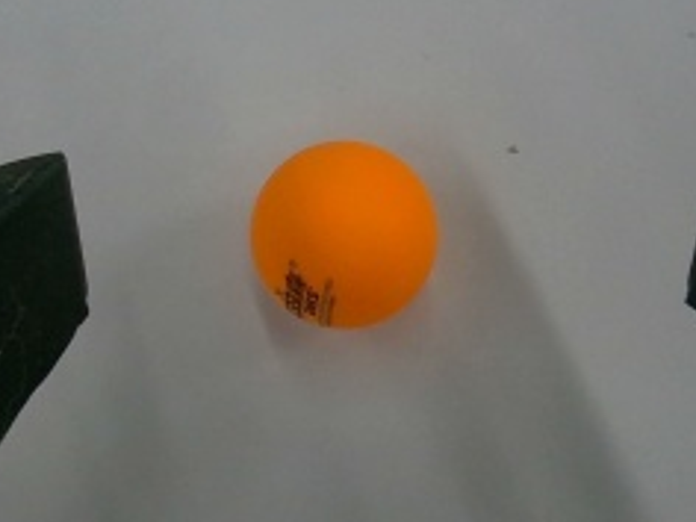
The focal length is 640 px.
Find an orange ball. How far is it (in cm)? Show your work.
Pixel: (343, 234)
Edges: (249, 235), (437, 235)
Apparent size = 437 - 249 = 188 px
Real size ≈ 3.9 cm
Distance from the camera = focal length × real size / apparent size = 640 × 3.9 / 188 = 13.3 cm
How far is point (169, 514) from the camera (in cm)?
14.3
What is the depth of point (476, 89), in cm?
17.0
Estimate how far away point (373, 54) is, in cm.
17.5
